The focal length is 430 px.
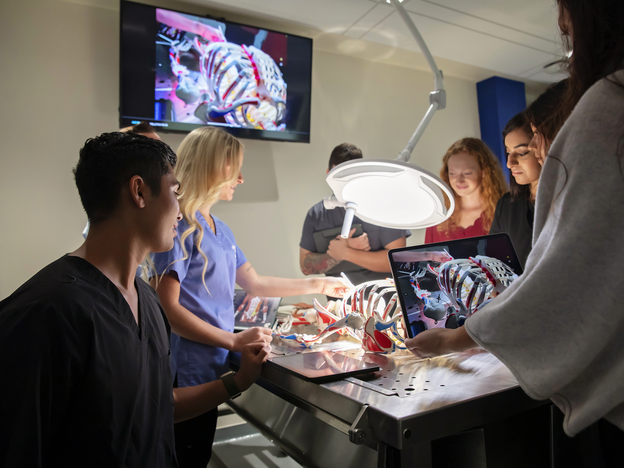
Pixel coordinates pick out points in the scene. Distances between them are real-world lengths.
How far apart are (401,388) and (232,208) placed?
248cm

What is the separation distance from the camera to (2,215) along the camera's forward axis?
2.55 metres

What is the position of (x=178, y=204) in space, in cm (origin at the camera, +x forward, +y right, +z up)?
(106, -32, 7)

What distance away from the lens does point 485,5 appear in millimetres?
2890

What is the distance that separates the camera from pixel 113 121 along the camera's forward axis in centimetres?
284

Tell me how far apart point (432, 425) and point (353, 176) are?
0.59m

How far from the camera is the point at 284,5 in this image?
284cm

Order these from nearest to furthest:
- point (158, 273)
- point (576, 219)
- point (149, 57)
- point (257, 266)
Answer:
point (576, 219) < point (158, 273) < point (149, 57) < point (257, 266)

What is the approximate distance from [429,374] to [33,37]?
9.66 feet

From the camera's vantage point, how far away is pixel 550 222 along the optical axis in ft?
2.11

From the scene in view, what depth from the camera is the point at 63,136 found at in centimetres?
271

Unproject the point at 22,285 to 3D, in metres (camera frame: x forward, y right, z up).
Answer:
(0.78, -0.51, -0.09)

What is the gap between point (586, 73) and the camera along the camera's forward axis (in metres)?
0.66

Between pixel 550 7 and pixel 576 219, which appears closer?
pixel 576 219

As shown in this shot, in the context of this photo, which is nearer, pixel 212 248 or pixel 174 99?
pixel 212 248

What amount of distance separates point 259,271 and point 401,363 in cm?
229

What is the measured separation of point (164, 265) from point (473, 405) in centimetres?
95

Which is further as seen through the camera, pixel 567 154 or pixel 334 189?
pixel 334 189

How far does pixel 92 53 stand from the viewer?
2771 millimetres

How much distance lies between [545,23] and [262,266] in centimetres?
276

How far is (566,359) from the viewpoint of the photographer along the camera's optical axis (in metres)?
0.60

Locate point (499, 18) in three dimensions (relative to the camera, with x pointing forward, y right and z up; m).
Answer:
(3.07, 1.34, 1.54)

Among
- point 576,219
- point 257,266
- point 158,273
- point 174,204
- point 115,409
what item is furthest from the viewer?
point 257,266
